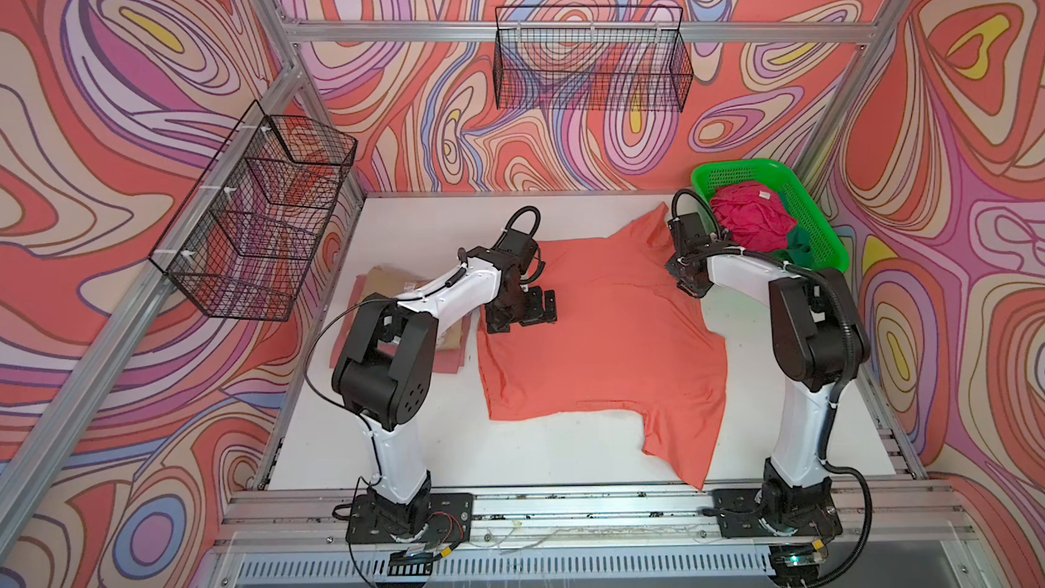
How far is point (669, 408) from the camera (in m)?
0.859
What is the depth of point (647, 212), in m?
1.211
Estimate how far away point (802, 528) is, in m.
0.683
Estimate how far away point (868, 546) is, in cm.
69.9
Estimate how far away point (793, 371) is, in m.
0.562
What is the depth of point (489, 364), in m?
0.919
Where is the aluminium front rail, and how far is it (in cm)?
(871, 513), 70.6 cm
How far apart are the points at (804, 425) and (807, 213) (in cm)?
65.6
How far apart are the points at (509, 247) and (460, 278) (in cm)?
17.7
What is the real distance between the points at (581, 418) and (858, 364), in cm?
48.0
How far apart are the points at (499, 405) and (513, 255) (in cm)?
30.4
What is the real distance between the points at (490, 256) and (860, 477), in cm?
66.5
